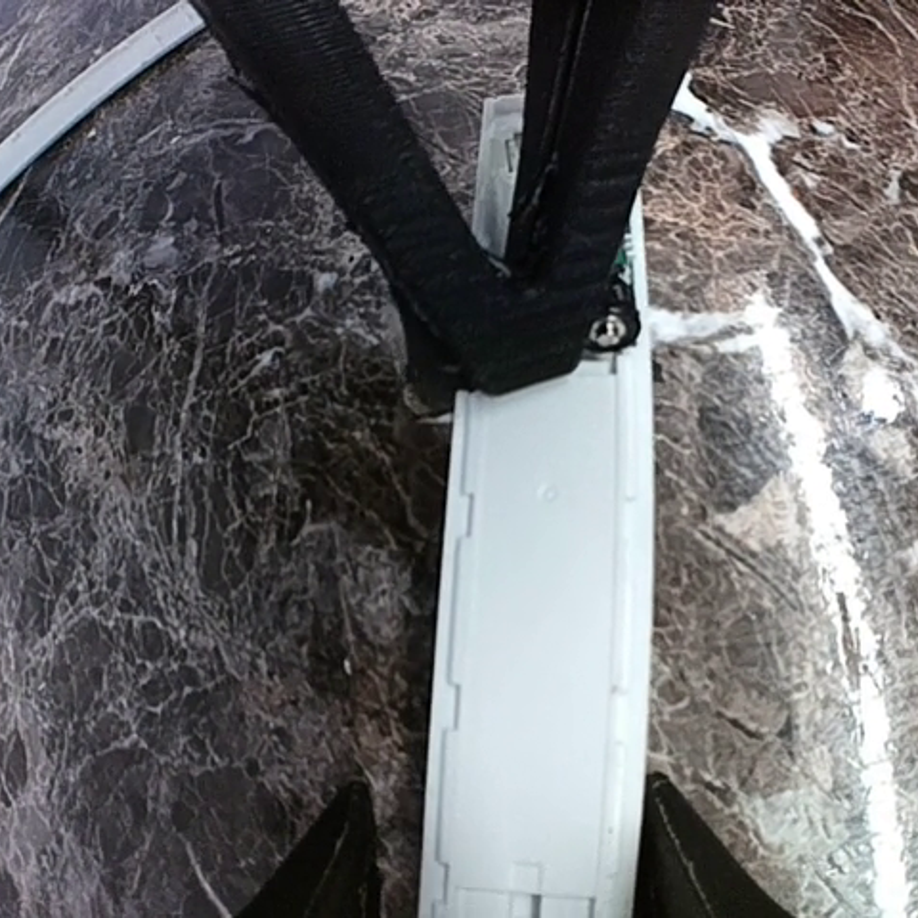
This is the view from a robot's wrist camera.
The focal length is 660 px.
(1) Give the two-axis move, ignoring depth, that centers the gripper on the thin flat pale-grey strip. Use cm. Roughly is fine. Write numbers in words.
Solution: fifteen centimetres to the left and thirteen centimetres up
(2) Figure out the three-component gripper-frame offset to the remote control. Use cm. Roughly is fine. Write numbers in words.
Solution: zero centimetres to the right, three centimetres up and zero centimetres forward
(3) How far is the thin flat pale-grey strip beyond where the jaws currently end, along the gripper axis? Use cm. Roughly is fine. Write numbers in words.
Solution: fourteen centimetres
